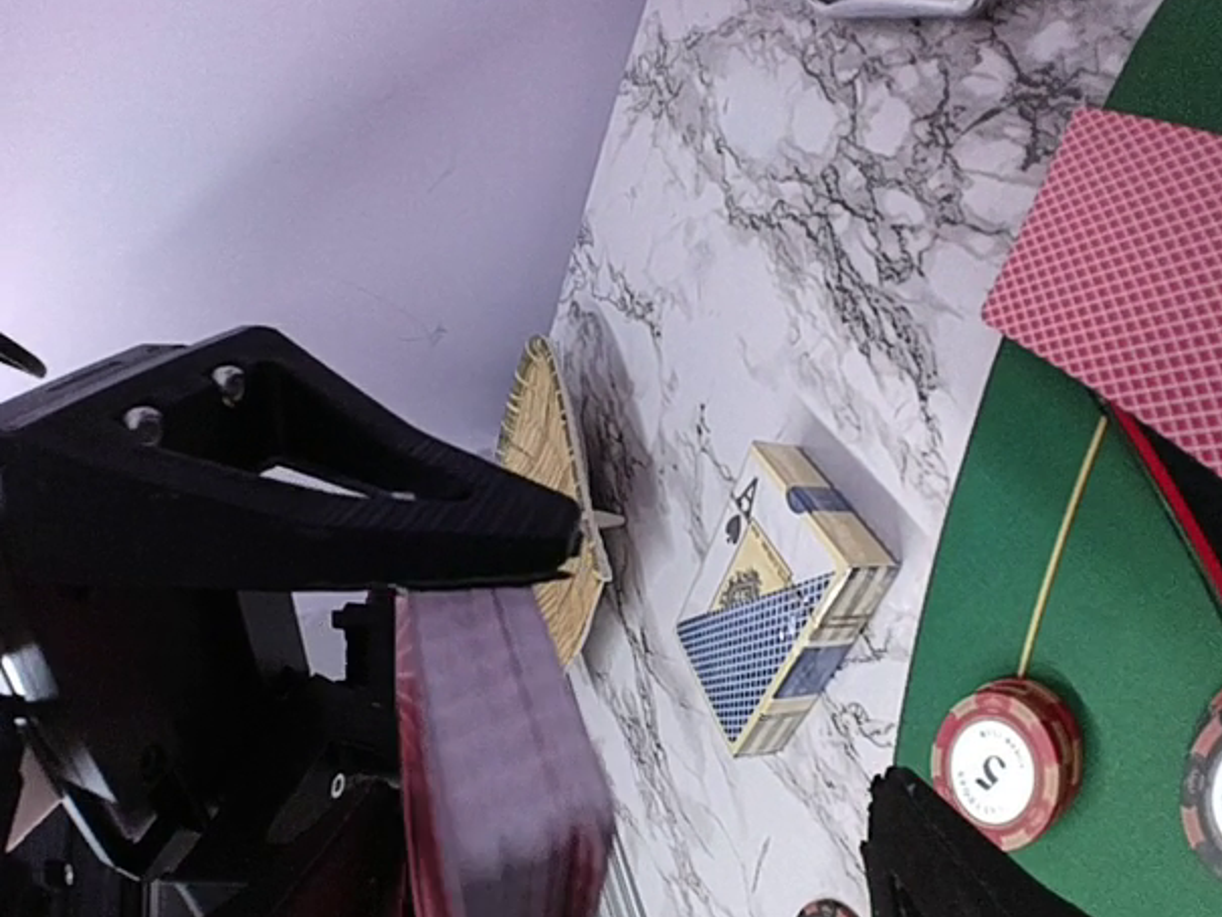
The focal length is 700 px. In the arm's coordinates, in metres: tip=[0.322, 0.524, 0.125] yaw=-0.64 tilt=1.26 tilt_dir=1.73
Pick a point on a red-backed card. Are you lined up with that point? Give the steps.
Red-backed card: at (1146, 279)
Spot straight below the gripper: (1022, 737)
Gap right in the picture: about 0.049 m
Gap up in the picture: about 0.090 m
Picture right, in the arm's axes = (cos(yaw), sin(yaw)) = (cos(-0.64), sin(-0.64)) = (0.802, -0.597)
Picture up, in the arm's axes = (-sin(yaw), cos(yaw)) = (0.597, 0.802)
Move = gap right * picture right + gap up * picture up = 0.049 * (0.802, -0.597) + 0.090 * (0.597, 0.802) = (0.093, 0.043) m
New position = tip + move = (0.322, 0.524) + (0.093, 0.043) = (0.415, 0.567) m
Distance to move = sqrt(0.093^2 + 0.043^2) = 0.102 m
Lined up (within 0.02 m)? 0.102 >= 0.02, so no
